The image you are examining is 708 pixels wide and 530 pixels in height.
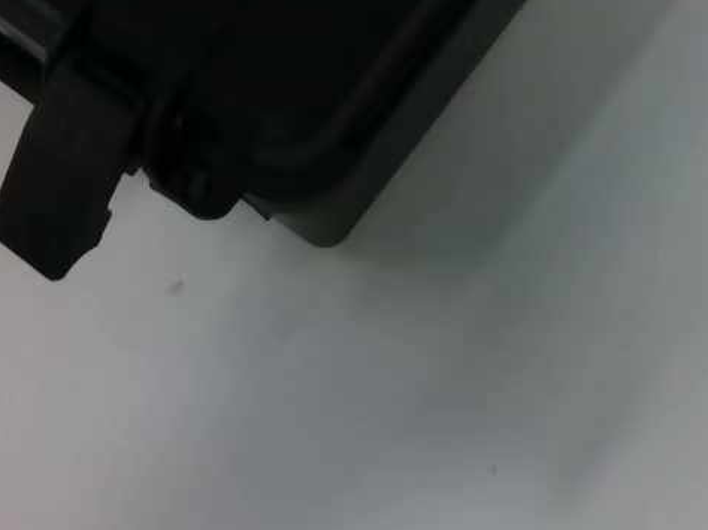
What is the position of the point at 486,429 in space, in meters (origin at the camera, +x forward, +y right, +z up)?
(0.315, 0.044, -0.055)

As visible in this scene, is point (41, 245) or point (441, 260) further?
point (441, 260)

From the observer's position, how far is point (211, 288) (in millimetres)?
319

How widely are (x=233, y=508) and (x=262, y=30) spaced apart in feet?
0.567

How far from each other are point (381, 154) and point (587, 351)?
0.113 meters

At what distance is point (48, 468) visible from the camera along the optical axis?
1.035 feet

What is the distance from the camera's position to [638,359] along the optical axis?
0.318m

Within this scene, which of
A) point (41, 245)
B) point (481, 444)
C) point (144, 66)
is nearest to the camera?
point (41, 245)

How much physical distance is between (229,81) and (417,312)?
0.133 metres

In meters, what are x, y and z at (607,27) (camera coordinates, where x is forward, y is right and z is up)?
(0.324, 0.086, 0.081)

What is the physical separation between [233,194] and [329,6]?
0.051 m

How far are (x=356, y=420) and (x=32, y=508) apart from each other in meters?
0.115

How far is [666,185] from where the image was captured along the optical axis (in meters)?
0.322

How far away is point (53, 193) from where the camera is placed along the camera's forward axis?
0.176 meters

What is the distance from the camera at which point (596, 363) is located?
318 mm

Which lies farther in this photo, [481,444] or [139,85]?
[481,444]

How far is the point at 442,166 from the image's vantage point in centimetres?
32.1

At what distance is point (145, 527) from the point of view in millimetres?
314

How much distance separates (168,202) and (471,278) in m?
0.107

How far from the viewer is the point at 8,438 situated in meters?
0.316

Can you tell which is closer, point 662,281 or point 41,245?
point 41,245

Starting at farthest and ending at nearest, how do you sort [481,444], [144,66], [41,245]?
[481,444] → [144,66] → [41,245]

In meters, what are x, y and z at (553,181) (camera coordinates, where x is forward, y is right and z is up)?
(0.321, 0.068, 0.029)
